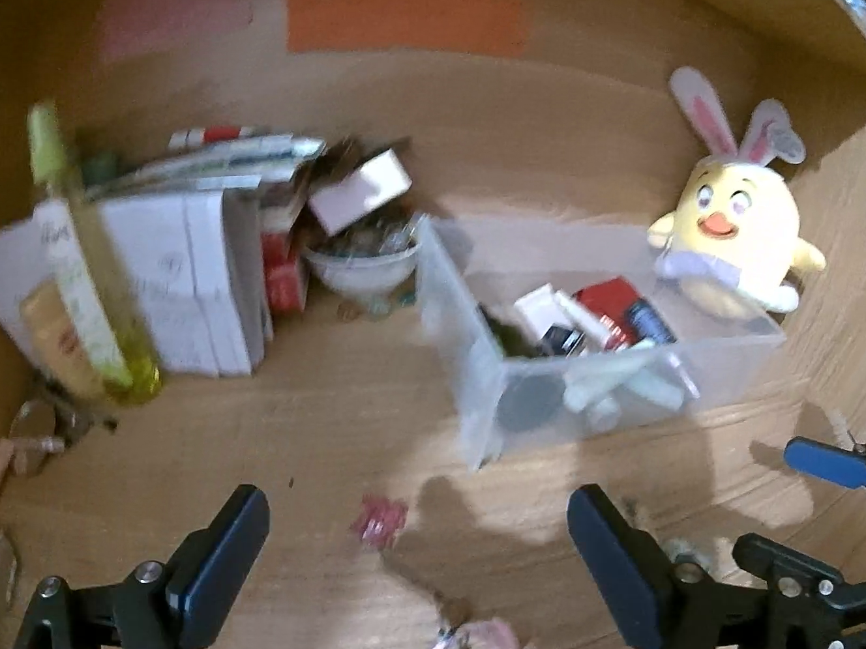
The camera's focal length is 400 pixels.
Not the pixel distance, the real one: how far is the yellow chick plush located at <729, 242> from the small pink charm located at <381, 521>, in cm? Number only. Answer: 38.4
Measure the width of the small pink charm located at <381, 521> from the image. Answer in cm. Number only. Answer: 2.2
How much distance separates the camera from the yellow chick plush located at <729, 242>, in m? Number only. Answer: 0.279
